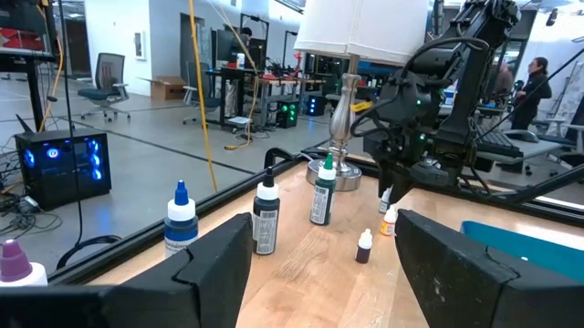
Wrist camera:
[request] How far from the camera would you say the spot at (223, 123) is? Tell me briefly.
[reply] Close to 183.0 inches.
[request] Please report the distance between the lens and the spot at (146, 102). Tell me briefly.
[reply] About 216.4 inches from the camera.
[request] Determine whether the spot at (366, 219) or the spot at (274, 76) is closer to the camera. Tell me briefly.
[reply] Looks like the spot at (366, 219).
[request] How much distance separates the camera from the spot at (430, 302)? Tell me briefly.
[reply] Maybe 3.3 inches.
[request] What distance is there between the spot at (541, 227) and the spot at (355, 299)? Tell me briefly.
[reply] approx 19.2 inches
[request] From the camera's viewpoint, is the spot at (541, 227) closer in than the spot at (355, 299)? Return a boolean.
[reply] false
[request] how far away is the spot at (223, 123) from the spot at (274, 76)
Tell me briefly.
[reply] Just about 42.9 inches.
